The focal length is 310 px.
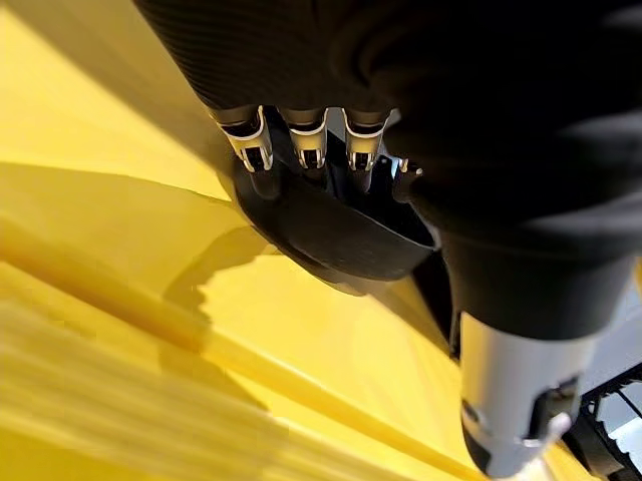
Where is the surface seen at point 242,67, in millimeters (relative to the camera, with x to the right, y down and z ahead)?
(-21, -46, 76)

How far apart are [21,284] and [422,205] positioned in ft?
0.304

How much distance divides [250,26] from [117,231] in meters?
0.075

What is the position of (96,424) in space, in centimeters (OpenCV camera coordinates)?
(-5.9, 4.3, 8.1)

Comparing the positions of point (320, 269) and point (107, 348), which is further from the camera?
point (320, 269)

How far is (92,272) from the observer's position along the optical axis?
3.47 inches

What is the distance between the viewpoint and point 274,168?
162 mm

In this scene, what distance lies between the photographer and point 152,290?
0.322 feet

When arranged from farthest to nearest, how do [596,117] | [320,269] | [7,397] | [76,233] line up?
[320,269] → [76,233] → [7,397] → [596,117]

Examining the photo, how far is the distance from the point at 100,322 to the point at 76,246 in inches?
0.93

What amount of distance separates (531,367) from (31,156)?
0.471ft

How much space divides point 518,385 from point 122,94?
19.1 cm

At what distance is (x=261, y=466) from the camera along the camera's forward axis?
11.0 centimetres

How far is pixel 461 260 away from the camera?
0.202 ft

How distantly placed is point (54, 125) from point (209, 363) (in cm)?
9.7

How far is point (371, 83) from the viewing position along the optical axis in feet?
0.199

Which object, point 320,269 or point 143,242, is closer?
point 143,242

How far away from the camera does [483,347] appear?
0.069 metres

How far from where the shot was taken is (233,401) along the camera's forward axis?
10.0 cm

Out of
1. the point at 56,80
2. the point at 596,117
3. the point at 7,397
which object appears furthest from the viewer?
the point at 56,80

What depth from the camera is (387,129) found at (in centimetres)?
6.5

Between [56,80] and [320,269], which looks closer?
[56,80]

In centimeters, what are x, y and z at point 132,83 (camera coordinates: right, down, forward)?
(-10.0, -9.0, 16.1)
